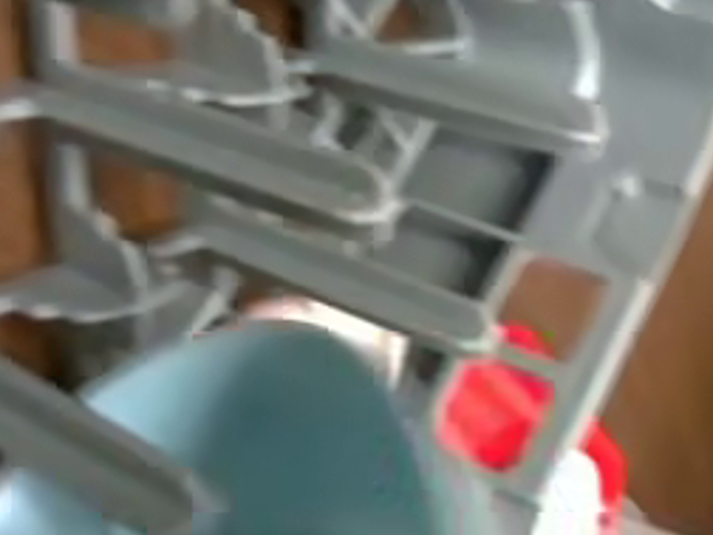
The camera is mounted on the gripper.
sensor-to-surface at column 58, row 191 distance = 20.5 cm
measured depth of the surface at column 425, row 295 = 19.0 cm
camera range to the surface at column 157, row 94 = 16.9 cm
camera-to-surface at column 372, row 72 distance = 22.6 cm
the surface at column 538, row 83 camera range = 26.9 cm
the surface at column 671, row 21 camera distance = 23.0 cm
